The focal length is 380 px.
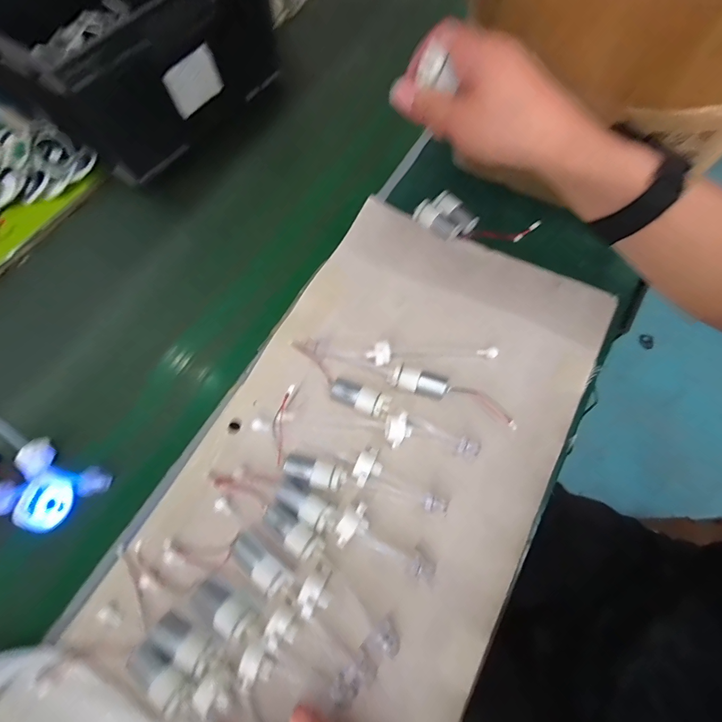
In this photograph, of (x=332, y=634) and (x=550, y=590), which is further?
(x=550, y=590)

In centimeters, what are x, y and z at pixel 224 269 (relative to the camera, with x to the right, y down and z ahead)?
(-22.6, -15.1, 63.6)

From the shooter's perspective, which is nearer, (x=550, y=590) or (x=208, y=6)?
(x=550, y=590)

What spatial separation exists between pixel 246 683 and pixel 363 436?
225 millimetres

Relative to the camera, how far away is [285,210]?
0.653 metres

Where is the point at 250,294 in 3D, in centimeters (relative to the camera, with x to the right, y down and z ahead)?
(-18.6, -11.2, 64.6)

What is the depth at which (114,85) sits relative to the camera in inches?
21.74

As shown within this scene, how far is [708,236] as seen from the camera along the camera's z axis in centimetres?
28.2

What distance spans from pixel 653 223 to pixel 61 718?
627 mm

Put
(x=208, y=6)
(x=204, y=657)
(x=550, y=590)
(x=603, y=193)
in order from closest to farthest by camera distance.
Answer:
(x=603, y=193)
(x=204, y=657)
(x=550, y=590)
(x=208, y=6)

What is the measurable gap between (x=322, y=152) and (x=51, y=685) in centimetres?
72.1

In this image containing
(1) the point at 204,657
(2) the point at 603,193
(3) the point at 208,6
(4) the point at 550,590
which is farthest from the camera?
(3) the point at 208,6

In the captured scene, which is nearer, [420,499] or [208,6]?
[420,499]

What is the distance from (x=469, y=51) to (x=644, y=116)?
0.566 ft

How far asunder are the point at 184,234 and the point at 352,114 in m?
0.334

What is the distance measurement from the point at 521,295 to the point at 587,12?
0.252 meters

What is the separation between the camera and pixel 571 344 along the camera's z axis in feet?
1.428

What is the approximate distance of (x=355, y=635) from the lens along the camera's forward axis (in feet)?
1.104

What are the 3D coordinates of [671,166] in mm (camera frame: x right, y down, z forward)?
(223, -139, 276)

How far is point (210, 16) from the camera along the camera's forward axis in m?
0.549

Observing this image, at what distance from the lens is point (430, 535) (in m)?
0.364

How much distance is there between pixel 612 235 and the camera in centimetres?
31.5

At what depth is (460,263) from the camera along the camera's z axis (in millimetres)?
483
